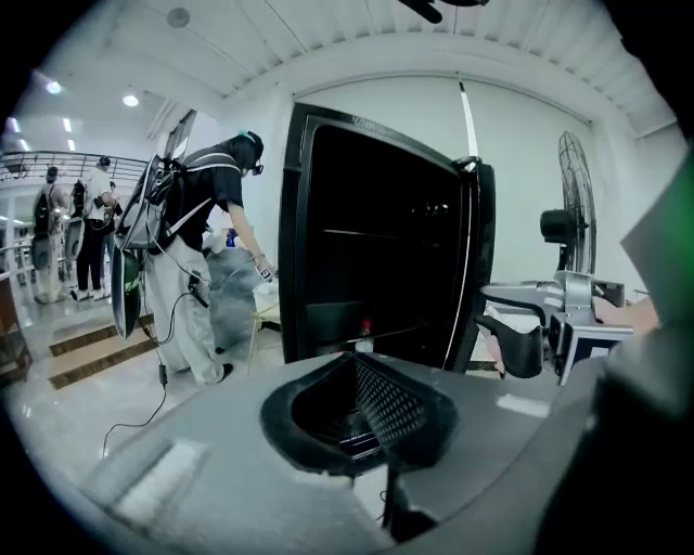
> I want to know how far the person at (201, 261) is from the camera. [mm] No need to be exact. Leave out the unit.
653
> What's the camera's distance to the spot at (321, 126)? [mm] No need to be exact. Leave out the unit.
176
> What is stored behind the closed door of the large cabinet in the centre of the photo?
The cabinet is not closed; it stands open, showing its dark interior.
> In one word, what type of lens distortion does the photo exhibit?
Fisheye
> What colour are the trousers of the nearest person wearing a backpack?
Light grey or off-white
